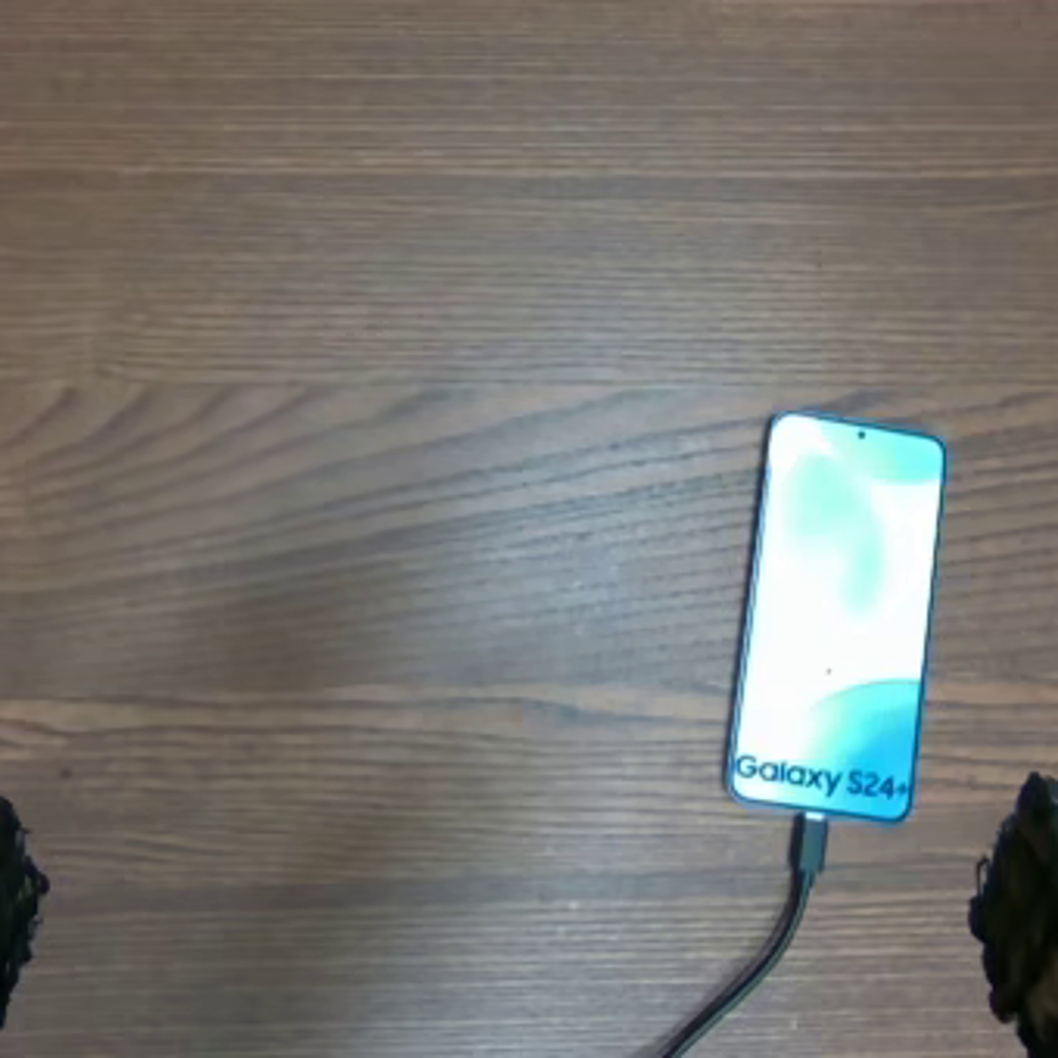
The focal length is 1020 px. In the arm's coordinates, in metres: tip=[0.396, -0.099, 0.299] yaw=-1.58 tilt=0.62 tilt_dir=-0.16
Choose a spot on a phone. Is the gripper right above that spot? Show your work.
Phone: at (851, 499)
Going straight down, the gripper lands at: (436, 702)
Gap right in the image ≈ 0.167 m
Gap up in the image ≈ 0.083 m
Image right, in the arm's axes = (cos(yaw), sin(yaw)) = (cos(-1.58), sin(-1.58)) = (-0.009, -1.000)
Image up, in the arm's axes = (-sin(yaw), cos(yaw)) = (1.000, -0.009)
Move = gap right · image right + gap up · image up = 0.167 · (-0.009, -1.000) + 0.083 · (1.000, -0.009) = (0.081, -0.168) m
Goal = tip + move = (0.396, -0.099) + (0.081, -0.168) = (0.477, -0.267) m
Length of the move = √(0.081² + (-0.168)²) = 0.187 m
Lined up (within 0.02 m)? 0.187 ≥ 0.02, so no
